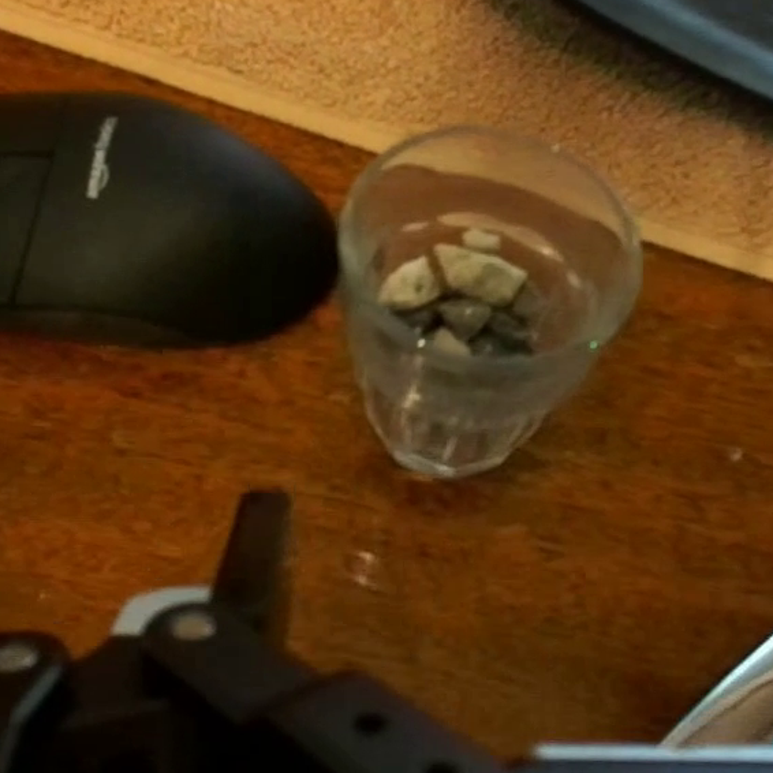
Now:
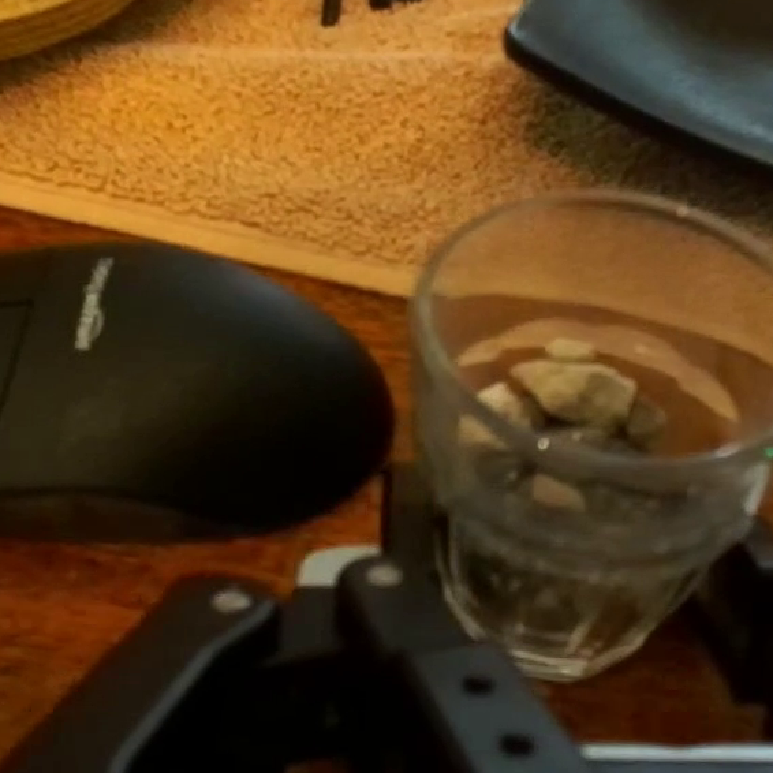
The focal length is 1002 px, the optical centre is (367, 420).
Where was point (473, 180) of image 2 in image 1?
[432, 40]
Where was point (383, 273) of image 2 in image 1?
[345, 126]
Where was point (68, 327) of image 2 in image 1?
[81, 178]
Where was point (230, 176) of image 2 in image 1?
[220, 23]
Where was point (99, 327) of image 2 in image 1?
[105, 180]
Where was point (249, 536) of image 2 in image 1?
[217, 347]
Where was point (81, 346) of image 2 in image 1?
[91, 195]
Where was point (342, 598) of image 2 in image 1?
on the gripper
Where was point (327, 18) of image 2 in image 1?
out of view
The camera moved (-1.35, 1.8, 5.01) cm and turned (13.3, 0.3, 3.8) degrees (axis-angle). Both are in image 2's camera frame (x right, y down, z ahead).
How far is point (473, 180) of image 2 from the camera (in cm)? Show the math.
Match in image 1: (432, 40)
Lens distortion: small
With the camera's turn undone = (432, 40) rotated by (-13.3, -0.3, -3.8) degrees = (407, 286)
Shift in y = 286 − 180 = 106 px
Pixels from centre = 286 − 420 = -134 px
Depth = (focal length × move down − pixels from centre × move ahead) / shift = (1002 × 1.8 − (-134) × 5.01) / 106 = (1803.6 − (-671.34)) / 106 = 2474.94 / 106 = 23.3 cm
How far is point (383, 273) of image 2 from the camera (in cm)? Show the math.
Match in image 1: (345, 126)
Lens distortion: small
With the camera's turn undone = (345, 126) rotated by (-13.3, -0.3, -3.8) degrees = (330, 369)
Shift in y = 369 − 273 = 96 px
Pixels from centre = 369 − 420 = -51 px
Depth = (focal length × move down − pixels from centre × move ahead) / shift = (1002 × 1.8 − (-51) × 5.01) / 96 = (1803.6 − (-255.51)) / 96 = 2059.11 / 96 = 21.4 cm
